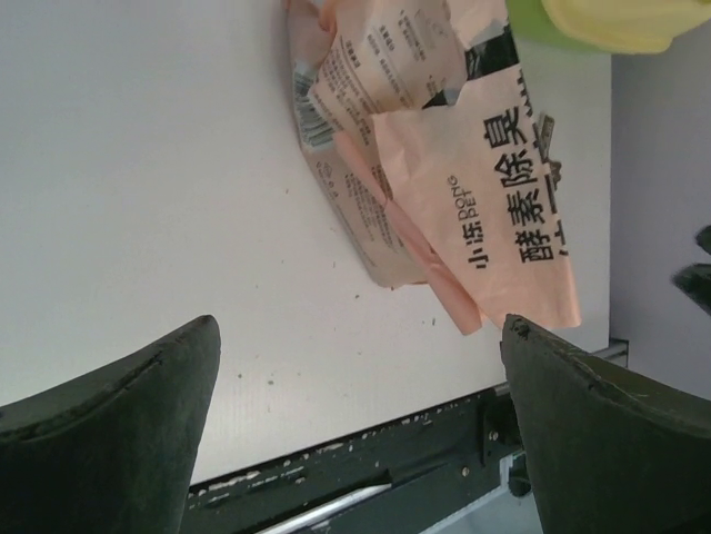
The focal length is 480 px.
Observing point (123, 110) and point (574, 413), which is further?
point (123, 110)

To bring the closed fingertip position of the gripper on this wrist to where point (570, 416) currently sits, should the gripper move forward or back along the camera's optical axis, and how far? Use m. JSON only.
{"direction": "back", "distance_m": 0.051}

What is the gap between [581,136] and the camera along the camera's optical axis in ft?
2.203

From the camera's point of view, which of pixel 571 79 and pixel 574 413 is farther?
pixel 571 79

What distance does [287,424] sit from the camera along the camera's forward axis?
1.246ft

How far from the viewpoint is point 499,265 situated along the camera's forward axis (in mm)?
325

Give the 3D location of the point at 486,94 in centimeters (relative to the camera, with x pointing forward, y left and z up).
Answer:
(27.6, -7.6, 10.0)

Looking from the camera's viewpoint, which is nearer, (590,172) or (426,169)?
(426,169)

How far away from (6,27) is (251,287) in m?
0.207

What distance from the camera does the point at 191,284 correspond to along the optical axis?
32.9cm

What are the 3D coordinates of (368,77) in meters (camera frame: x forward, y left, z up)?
(0.316, -0.009, 0.125)

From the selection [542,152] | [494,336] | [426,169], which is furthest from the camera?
[494,336]

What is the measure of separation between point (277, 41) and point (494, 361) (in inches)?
15.93

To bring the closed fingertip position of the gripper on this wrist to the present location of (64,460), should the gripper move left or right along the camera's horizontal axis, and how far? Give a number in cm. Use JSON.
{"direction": "left", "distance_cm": 4.6}

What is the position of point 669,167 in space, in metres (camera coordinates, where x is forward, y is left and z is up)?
(0.727, -0.488, 0.155)

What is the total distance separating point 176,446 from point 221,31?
0.309 m

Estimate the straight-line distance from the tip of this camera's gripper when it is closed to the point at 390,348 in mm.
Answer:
307

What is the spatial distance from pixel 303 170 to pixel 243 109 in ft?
0.213

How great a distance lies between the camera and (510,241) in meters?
0.318

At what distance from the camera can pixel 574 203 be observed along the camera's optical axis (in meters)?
0.666

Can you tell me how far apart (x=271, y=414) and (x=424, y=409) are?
0.179 m

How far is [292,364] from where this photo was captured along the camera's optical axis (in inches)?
15.01

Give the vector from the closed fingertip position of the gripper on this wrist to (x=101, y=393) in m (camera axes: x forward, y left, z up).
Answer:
(-0.062, 0.048, -0.005)

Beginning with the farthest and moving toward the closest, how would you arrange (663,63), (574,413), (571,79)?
(663,63)
(571,79)
(574,413)

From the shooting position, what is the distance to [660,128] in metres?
0.733

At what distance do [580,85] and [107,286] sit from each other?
65.5cm

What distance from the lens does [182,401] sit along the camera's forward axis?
11.9 cm
